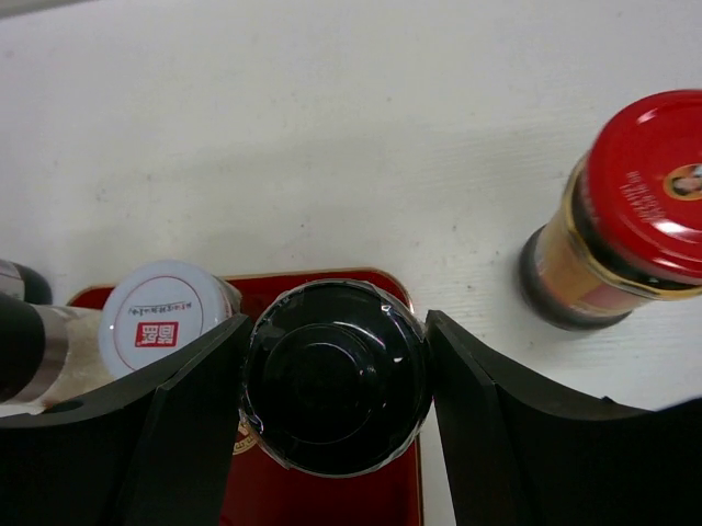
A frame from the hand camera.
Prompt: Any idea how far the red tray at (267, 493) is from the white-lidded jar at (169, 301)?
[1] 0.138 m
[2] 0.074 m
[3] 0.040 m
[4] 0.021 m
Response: 1

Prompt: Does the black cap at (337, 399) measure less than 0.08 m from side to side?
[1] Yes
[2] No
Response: 1

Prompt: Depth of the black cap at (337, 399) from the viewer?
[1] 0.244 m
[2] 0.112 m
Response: 2

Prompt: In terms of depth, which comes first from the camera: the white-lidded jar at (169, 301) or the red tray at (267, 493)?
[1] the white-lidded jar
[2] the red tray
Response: 1

